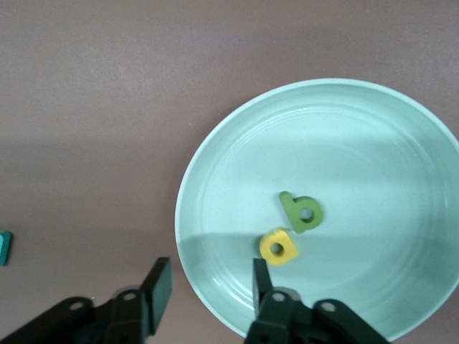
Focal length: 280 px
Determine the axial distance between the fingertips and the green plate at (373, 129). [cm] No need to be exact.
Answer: 3 cm
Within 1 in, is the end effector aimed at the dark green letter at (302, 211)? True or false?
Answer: False
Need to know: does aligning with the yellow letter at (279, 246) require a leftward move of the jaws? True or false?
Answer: False
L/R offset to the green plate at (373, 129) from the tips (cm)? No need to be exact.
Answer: Right: 11 cm
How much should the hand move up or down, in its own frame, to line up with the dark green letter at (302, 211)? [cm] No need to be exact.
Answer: Up: 3 cm
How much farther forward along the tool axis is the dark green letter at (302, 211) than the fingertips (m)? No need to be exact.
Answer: 0.04 m
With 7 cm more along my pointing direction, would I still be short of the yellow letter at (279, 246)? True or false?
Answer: False
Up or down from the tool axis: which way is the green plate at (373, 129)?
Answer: Up
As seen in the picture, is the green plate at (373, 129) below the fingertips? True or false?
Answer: False
